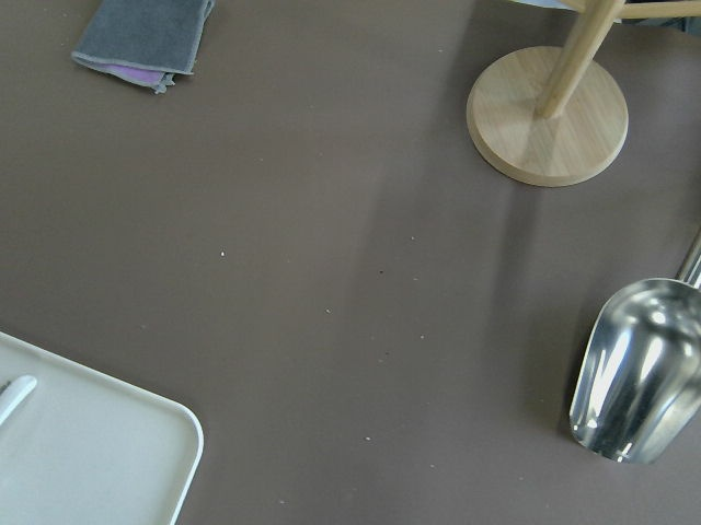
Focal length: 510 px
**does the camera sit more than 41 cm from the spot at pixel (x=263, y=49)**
Yes.

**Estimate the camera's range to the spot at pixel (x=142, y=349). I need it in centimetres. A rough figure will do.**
Looks like 45 cm.

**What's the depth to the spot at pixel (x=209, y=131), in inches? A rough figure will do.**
20 in.

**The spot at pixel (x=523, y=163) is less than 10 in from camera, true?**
No.

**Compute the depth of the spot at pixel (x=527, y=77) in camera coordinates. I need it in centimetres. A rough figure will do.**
Its depth is about 50 cm.

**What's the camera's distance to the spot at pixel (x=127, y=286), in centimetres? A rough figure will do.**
I'd estimate 47 cm.

